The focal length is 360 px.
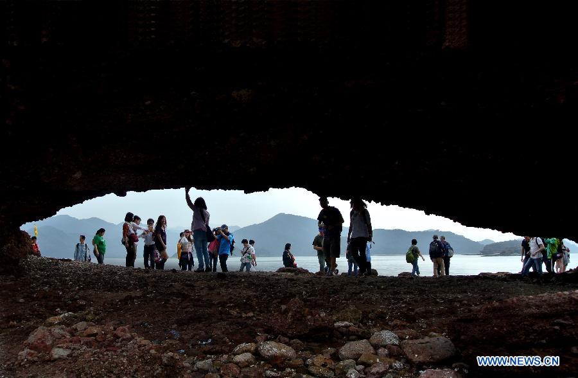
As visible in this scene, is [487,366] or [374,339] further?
[374,339]

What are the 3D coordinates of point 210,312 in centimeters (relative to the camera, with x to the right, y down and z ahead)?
(-107, 169, 493)

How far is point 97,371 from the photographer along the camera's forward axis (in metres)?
3.22

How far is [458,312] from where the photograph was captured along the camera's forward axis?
4914mm

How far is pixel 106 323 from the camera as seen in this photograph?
14.7 ft

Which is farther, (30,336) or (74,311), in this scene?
(74,311)

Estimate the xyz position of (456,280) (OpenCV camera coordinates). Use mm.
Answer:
(3847, 2105, 8297)

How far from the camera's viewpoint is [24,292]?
6.05 m

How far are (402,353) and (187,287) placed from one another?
14.5 ft

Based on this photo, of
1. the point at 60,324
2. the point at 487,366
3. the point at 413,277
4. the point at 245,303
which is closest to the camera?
the point at 487,366

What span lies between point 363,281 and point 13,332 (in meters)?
6.06

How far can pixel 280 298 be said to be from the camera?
586 centimetres

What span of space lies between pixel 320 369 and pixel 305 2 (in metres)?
4.50

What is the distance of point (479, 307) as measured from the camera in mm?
4230

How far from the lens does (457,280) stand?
8305 millimetres

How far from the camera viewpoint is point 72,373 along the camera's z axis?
3.20 m

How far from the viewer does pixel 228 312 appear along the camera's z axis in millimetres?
4914

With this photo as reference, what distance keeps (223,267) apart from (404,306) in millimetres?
7368

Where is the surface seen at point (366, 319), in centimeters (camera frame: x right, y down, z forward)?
(98, 165, 457)

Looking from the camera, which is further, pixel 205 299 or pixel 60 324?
pixel 205 299

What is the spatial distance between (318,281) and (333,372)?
485 centimetres

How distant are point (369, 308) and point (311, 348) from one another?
5.62 ft

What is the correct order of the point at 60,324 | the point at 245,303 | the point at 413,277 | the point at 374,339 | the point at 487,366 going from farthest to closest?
the point at 413,277
the point at 245,303
the point at 60,324
the point at 374,339
the point at 487,366
